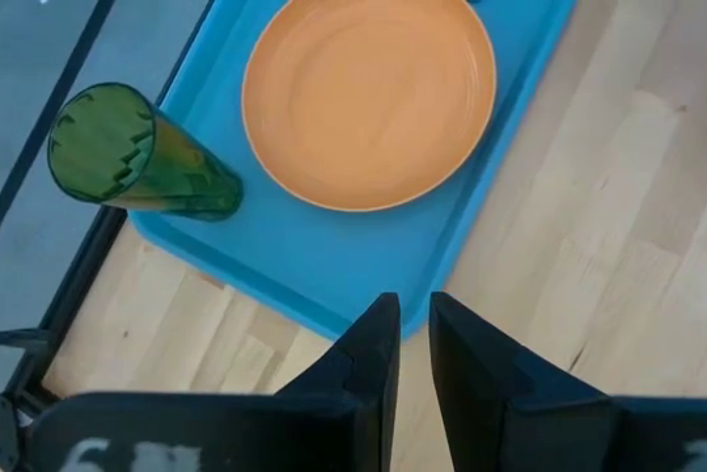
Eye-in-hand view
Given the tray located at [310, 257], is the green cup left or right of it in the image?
Left
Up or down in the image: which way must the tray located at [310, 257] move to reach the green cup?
Up
